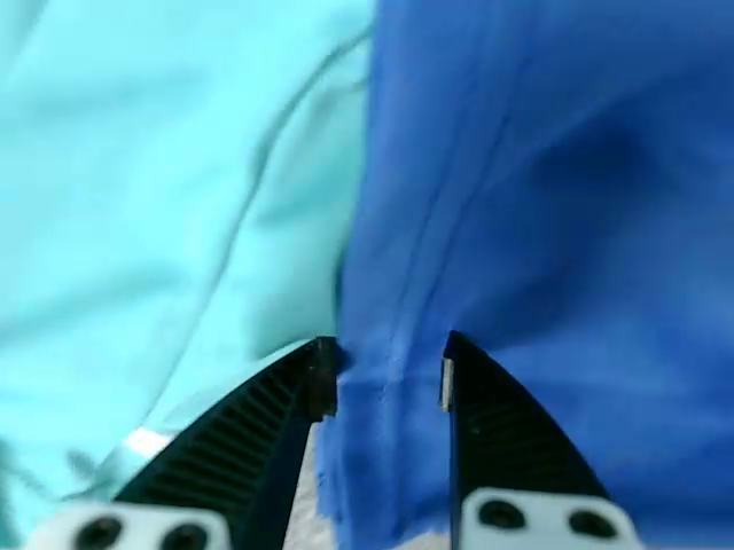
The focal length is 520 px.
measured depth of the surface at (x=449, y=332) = 0.129 metres
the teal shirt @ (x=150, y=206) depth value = 0.110 metres
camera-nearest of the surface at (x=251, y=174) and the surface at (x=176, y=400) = The surface at (x=251, y=174)
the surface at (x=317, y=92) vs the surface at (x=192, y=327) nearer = The surface at (x=317, y=92)
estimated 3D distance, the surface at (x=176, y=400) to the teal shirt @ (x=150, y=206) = 0.059 metres
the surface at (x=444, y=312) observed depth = 0.126 metres
